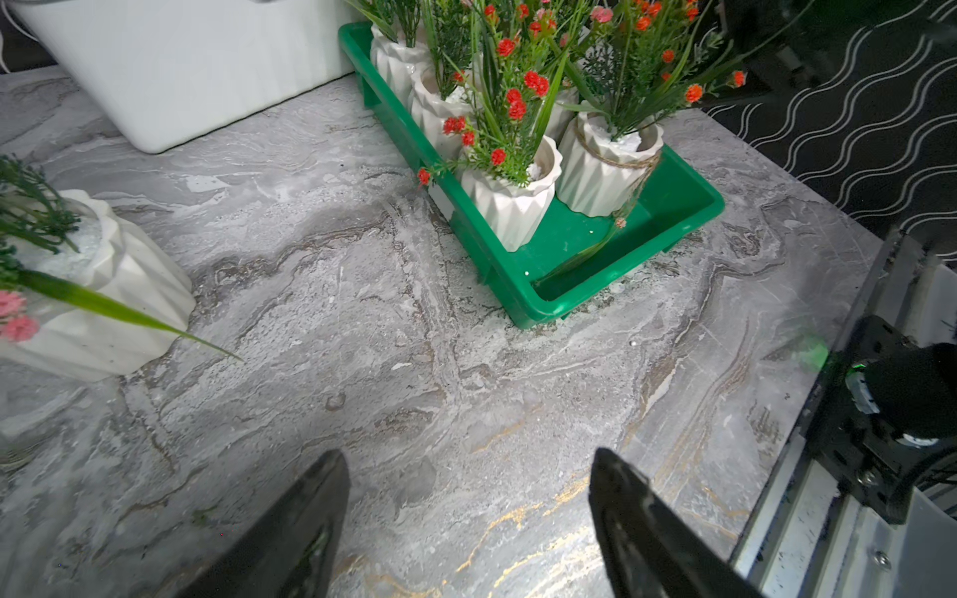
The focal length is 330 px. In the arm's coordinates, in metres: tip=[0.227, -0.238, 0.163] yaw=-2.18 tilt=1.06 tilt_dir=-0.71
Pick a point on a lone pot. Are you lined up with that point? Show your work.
Lone pot: at (97, 295)
Going straight down, the gripper lands at: (432, 498)
Error right in the picture ≈ -0.168 m
Error up in the picture ≈ 0.072 m
Picture right, in the arm's axes = (cos(yaw), sin(yaw)) = (cos(-2.18), sin(-2.18)) = (-0.572, -0.820)
Picture up, in the arm's axes = (-sin(yaw), cos(yaw)) = (0.820, -0.572)
Move = error right * picture right + error up * picture up = -0.168 * (-0.572, -0.820) + 0.072 * (0.820, -0.572) = (0.155, 0.097) m
New position = tip + move = (0.227, -0.238) + (0.155, 0.097) = (0.382, -0.141) m
Length of the move = sqrt(0.155^2 + 0.097^2) = 0.183 m
Lined up (within 0.02 m)? 0.183 >= 0.02, so no
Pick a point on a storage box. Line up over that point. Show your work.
Storage box: at (544, 305)
Going straight down, the gripper lands at: (432, 498)
Error right in the picture ≈ 0.066 m
Error up in the picture ≈ 0.107 m
Picture right, in the arm's axes = (cos(yaw), sin(yaw)) = (cos(-2.18), sin(-2.18)) = (-0.572, -0.820)
Picture up, in the arm's axes = (-sin(yaw), cos(yaw)) = (0.820, -0.572)
Move = error right * picture right + error up * picture up = 0.066 * (-0.572, -0.820) + 0.107 * (0.820, -0.572) = (0.050, -0.115) m
New position = tip + move = (0.227, -0.238) + (0.050, -0.115) = (0.277, -0.353) m
Length of the move = sqrt(0.050^2 + (-0.115)^2) = 0.125 m
Lined up already (within 0.02 m)? 0.125 >= 0.02, so no
